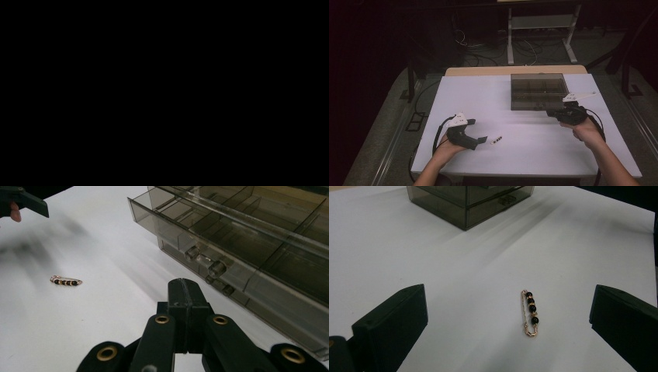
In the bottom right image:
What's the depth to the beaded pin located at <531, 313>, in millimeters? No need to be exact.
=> That's 177 mm.
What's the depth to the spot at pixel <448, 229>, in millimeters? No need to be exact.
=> That's 258 mm.
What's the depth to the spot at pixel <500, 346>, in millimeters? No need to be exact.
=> That's 150 mm.
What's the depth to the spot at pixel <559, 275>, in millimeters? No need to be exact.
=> That's 225 mm.
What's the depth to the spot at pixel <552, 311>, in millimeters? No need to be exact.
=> That's 185 mm.
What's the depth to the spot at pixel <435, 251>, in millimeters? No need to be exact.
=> That's 220 mm.
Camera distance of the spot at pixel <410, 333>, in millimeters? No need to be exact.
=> 71 mm, roughly.
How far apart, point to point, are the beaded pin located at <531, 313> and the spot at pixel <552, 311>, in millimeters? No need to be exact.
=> About 26 mm, straight-line.
